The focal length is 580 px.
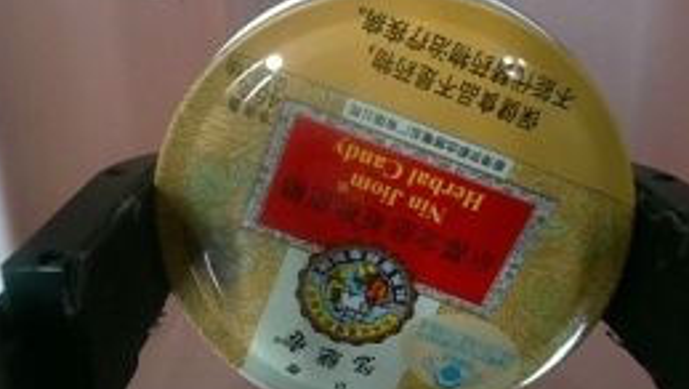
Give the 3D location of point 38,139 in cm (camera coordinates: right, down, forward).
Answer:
(-12.0, -2.1, 21.9)

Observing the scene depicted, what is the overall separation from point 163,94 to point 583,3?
0.149 metres

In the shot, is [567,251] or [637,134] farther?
[637,134]

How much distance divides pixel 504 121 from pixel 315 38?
2.8 centimetres

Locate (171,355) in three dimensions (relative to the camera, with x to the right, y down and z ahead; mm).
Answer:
(-77, 71, 255)

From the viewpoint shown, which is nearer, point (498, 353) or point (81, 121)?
point (498, 353)

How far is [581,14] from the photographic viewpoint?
19.0 cm

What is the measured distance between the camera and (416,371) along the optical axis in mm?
90

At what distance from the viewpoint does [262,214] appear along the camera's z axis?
0.274ft

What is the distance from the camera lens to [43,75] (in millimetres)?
210

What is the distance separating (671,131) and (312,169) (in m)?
0.169

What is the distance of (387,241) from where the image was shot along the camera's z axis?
0.275 ft

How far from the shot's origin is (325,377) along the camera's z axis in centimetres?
9.1

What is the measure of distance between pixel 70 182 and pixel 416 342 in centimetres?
18.4

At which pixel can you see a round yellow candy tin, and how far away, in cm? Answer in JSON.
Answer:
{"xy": [395, 198], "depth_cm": 8.2}

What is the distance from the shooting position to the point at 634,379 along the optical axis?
0.785 ft

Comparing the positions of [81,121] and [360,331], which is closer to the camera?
[360,331]

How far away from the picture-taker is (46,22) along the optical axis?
0.203 metres
